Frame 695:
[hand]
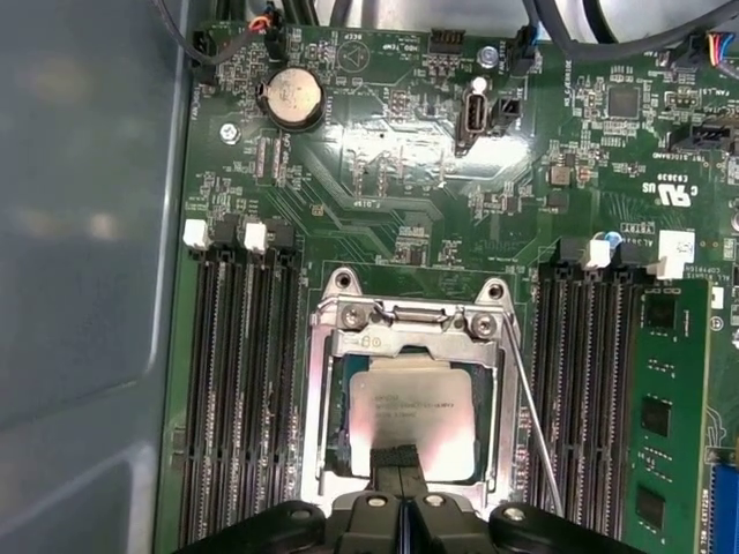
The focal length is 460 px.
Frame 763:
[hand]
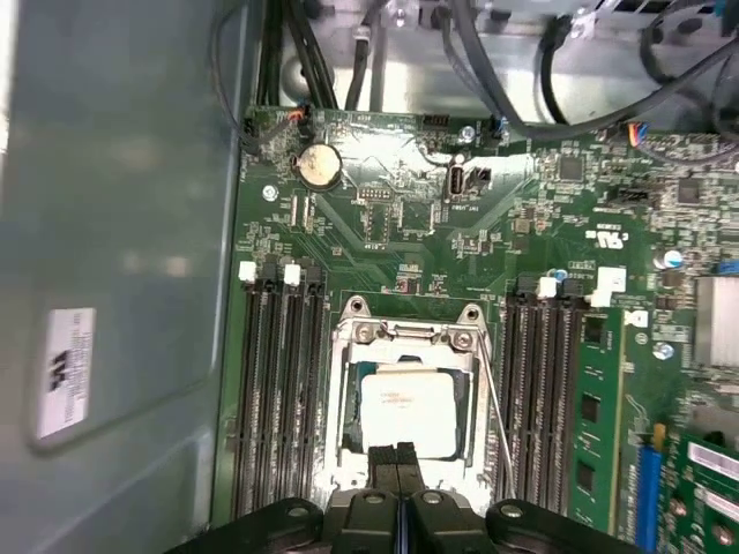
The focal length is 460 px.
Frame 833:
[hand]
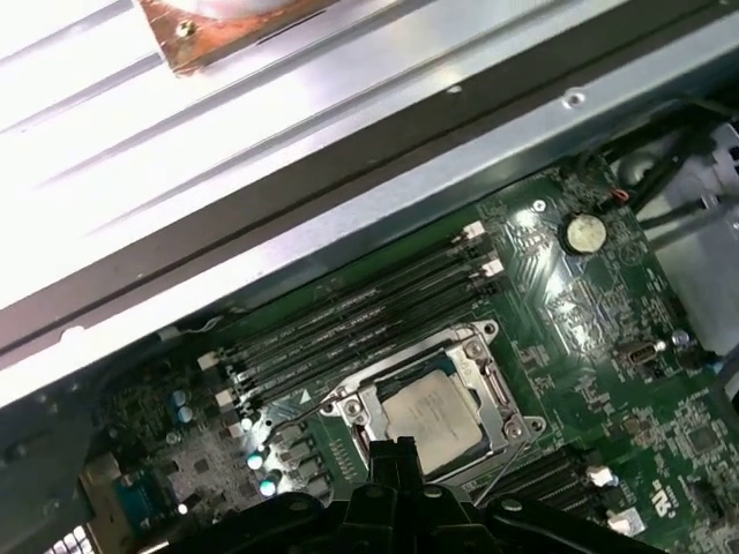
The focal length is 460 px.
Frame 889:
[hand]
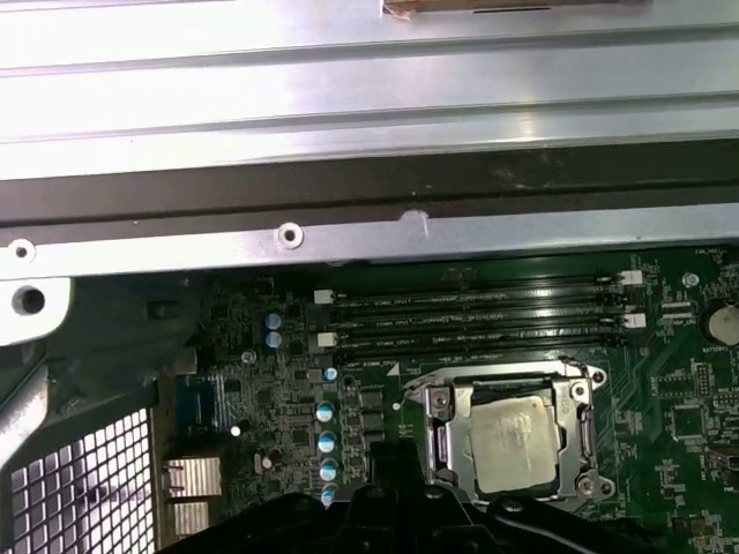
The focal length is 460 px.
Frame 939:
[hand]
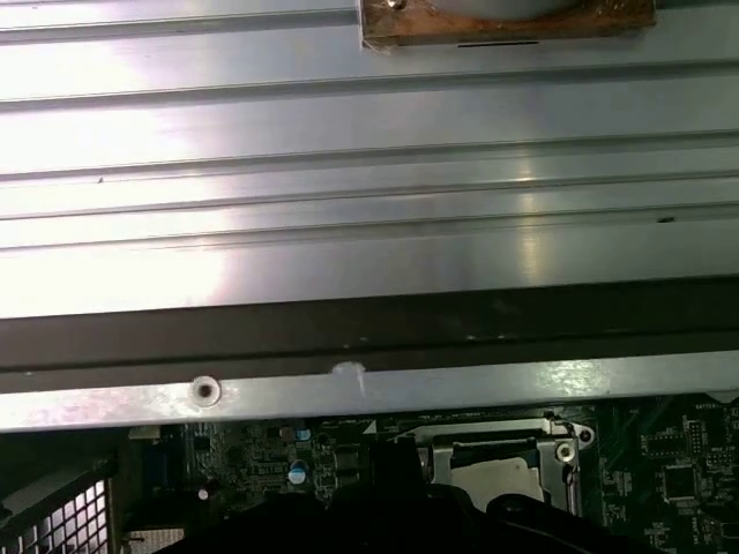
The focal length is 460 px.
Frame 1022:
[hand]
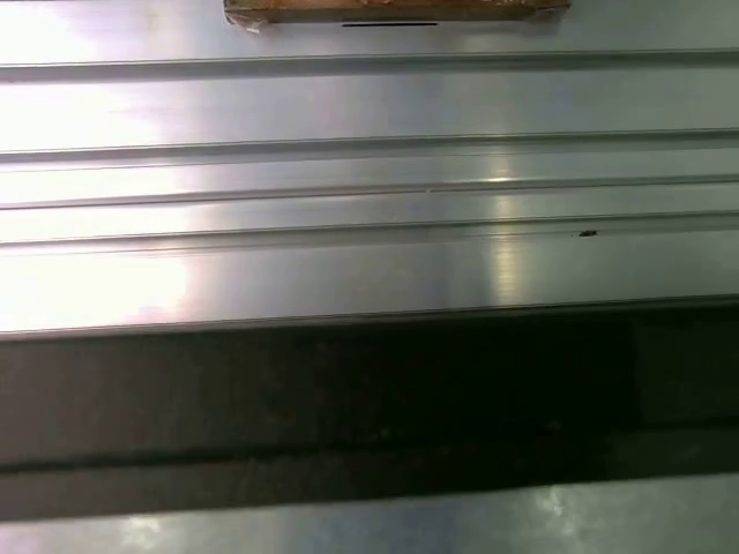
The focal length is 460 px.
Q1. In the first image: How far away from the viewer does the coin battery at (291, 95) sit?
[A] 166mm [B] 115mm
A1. A

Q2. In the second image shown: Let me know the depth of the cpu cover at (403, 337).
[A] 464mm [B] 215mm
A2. B

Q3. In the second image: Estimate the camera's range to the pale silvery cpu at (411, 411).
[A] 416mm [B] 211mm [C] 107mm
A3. B

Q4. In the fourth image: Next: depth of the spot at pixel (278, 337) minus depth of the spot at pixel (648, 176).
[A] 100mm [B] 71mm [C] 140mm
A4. C

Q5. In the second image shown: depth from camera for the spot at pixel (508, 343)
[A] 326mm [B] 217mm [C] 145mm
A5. B

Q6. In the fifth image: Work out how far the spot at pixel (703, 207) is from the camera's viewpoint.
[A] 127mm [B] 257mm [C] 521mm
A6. B

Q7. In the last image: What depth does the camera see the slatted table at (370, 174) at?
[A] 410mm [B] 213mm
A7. B

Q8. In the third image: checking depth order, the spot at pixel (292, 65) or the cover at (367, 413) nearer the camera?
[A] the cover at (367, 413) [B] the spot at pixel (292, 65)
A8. A

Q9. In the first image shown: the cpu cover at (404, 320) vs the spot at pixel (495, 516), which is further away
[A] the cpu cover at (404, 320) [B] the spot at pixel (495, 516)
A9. A

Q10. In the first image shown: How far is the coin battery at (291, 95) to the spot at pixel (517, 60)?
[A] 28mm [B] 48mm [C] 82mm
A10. C

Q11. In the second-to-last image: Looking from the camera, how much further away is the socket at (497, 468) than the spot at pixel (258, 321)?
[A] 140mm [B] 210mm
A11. A

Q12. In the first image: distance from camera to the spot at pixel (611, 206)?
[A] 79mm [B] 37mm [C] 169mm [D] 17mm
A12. C

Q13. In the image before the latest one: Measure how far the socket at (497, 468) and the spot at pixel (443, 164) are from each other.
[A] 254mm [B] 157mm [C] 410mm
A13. B

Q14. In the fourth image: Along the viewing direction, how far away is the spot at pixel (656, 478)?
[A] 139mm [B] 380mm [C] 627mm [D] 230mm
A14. D

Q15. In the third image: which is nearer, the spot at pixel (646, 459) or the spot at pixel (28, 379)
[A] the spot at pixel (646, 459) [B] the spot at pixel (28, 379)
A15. B

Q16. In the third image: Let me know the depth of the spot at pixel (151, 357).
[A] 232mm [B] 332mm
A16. A

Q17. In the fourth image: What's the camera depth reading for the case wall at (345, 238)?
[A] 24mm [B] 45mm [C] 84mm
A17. C

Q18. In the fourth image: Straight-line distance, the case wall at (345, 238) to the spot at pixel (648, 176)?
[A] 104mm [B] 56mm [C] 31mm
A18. B

